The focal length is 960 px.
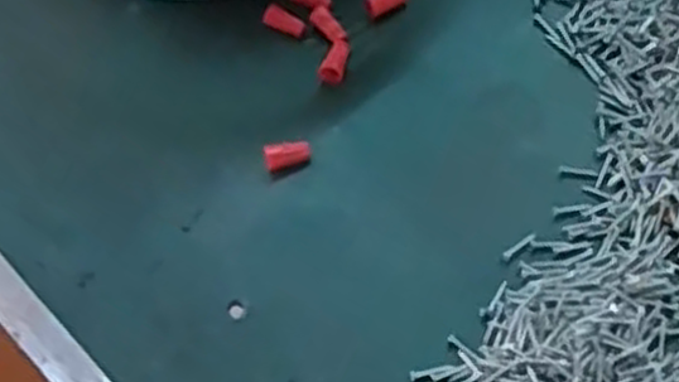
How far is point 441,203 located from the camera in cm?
47.7

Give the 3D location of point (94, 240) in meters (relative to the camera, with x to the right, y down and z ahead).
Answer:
(-0.121, 0.025, 0.489)

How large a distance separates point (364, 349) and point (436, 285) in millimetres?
46

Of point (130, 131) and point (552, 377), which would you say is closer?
point (552, 377)

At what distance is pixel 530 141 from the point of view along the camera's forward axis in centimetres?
48.5

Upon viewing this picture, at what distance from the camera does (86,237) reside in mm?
490

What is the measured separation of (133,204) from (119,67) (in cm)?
8.6

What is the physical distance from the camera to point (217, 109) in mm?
518

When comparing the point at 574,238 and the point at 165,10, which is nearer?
the point at 574,238

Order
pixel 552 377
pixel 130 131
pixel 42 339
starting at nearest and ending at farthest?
pixel 552 377, pixel 42 339, pixel 130 131

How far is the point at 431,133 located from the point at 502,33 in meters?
0.07

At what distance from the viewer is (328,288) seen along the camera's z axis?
462mm

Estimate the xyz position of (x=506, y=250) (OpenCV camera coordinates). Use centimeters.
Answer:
(8.0, 2.8, 45.4)

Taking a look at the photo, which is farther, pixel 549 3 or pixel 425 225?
pixel 549 3

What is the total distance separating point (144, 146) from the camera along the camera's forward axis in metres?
0.51

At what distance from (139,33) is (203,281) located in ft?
0.52

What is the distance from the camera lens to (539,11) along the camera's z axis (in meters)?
0.52

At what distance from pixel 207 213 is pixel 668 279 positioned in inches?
8.92

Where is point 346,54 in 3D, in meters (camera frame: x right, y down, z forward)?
(0.004, -0.073, 0.520)

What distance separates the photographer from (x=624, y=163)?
46.6cm

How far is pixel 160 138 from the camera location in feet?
1.68

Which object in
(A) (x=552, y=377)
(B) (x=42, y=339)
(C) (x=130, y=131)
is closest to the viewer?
(A) (x=552, y=377)

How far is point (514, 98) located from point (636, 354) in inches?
6.05
